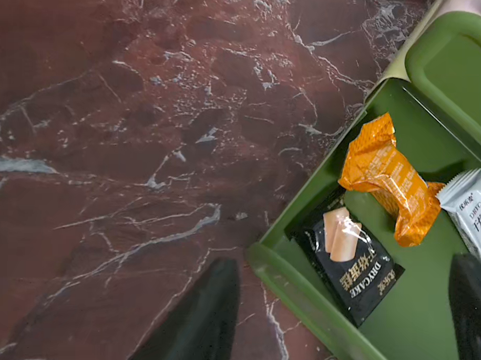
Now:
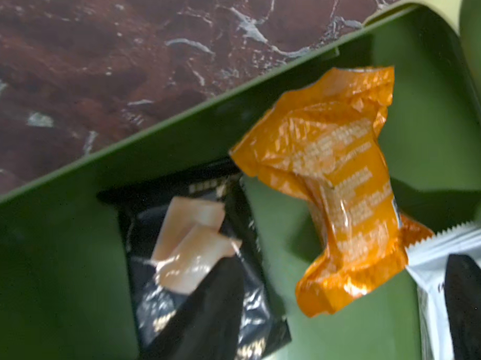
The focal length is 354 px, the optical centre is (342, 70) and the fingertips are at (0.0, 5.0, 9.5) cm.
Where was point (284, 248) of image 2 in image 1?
[380, 229]
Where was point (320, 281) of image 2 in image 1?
[404, 232]
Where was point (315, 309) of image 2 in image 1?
[407, 243]
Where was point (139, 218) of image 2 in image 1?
[313, 230]
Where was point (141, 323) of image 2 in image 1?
[334, 284]
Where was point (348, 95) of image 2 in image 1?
[374, 135]
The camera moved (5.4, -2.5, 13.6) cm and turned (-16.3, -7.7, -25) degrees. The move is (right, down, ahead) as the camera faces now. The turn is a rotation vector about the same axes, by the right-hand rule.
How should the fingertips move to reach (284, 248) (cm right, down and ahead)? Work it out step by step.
Same point in image 1: (380, 229)
Lens distortion: small
Corrected for the turn = (380, 229) rotated by (16.3, 7.7, 25) degrees = (377, 134)
Shift in y = 134 - 248 = -114 px
Pixels from centre = 134 - 70 = 64 px
Depth = (focal length * move down - pixels from centre * move ahead) / shift = (354 * (-2.5) - 64 * 13.6) / (-114) = (-885 - 870.4) / (-114) = -1755.4 / (-114) = 15.4 cm
Right of the camera: about -2.6 cm
Down from the camera: about 7.3 cm
Offset = (right, down, depth) - fingertips = (-2.6, 7.3, 15.4) - (0.0, 5.0, 9.5) = (-2.6, 2.3, 5.9) cm
Between the fingers? no
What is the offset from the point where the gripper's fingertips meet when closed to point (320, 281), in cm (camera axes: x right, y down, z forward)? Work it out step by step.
Same point in image 1: (404, 232)
Lens distortion: small
Corrected for the turn = (404, 232) rotated by (16.3, 7.7, 25) degrees = (396, 146)
Shift in y = 146 - 281 = -135 px
Pixels from centre = 146 - 70 = 76 px
Depth = (focal length * move down - pixels from centre * move ahead) / shift = (354 * (-2.5) - 76 * 13.6) / (-135) = (-885 - 1033.6) / (-135) = -1918.6 / (-135) = 14.2 cm
Right of the camera: about -0.9 cm
Down from the camera: about 7.9 cm
Offset = (right, down, depth) - fingertips = (-0.9, 7.9, 14.2) - (0.0, 5.0, 9.5) = (-0.9, 2.9, 4.7) cm
Between the fingers? no
